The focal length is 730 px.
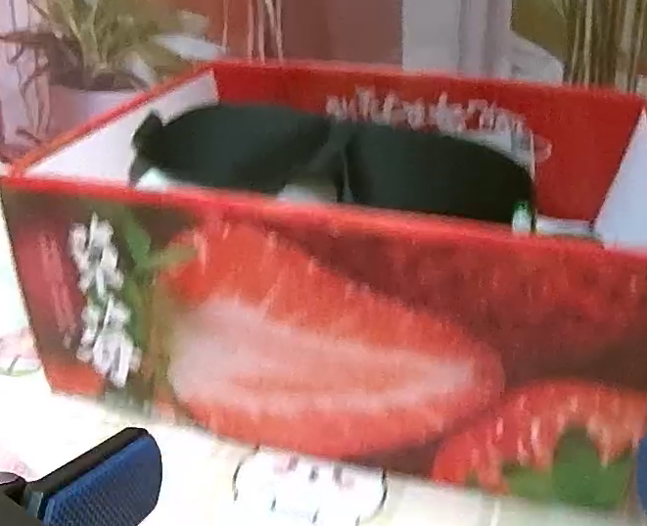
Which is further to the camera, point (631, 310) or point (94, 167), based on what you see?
point (94, 167)

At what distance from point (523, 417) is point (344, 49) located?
439 millimetres

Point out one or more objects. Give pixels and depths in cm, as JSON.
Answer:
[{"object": "black sleep mask", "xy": [336, 159], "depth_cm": 38.8}]

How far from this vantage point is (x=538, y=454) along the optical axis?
29.1 centimetres

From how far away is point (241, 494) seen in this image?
1.056ft

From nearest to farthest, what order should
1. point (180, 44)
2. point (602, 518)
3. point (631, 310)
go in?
point (631, 310) < point (602, 518) < point (180, 44)

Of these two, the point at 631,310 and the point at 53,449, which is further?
the point at 53,449

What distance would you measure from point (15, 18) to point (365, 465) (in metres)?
0.683

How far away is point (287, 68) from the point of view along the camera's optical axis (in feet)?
1.616

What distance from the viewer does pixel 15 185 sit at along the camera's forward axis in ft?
1.075

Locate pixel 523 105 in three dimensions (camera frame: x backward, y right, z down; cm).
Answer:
(-44.5, 12.5, -10.0)

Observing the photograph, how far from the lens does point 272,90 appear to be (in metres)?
0.503

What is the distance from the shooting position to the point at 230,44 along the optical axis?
660mm

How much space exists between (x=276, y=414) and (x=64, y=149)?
181 millimetres

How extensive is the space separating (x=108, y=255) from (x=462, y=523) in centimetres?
19.6

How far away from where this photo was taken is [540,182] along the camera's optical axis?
46.1 cm

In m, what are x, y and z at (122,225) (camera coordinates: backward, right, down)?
(-0.312, -0.088, -0.016)

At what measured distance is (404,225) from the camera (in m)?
0.263
